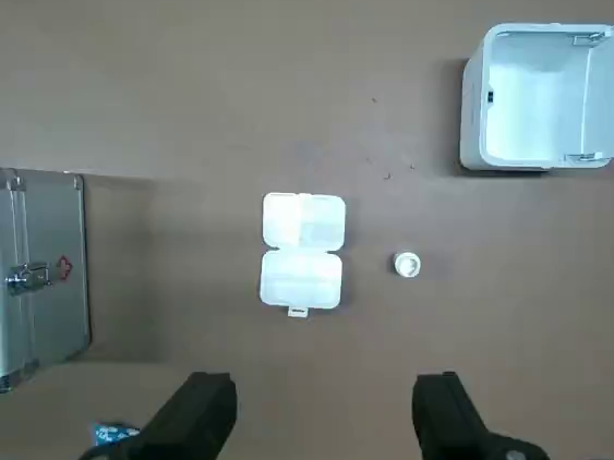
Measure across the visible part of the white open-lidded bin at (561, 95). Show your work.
Real span ≈ 15.4 cm
Edges: (568, 24), (573, 167)
Span in pixels = √((573 - 568)² + (167 - 24)²) = 143 px
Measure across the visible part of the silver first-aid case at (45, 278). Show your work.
Real span ≈ 23.8 cm
Edges: (45, 172), (45, 366)
Span in pixels = 366 - 172 = 194 px
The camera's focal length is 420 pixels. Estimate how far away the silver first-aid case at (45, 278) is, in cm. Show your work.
Distance = focal length · real span / span in pixels = 420 · 23.8 / 194 = 51.5 cm
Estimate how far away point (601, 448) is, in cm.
62.0
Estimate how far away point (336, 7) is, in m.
0.548
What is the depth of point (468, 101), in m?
0.519
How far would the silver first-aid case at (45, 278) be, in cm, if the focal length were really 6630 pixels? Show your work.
Distance = focal length · real span / span in pixels = 6630 · 23.8 / 194 = 813.4 cm
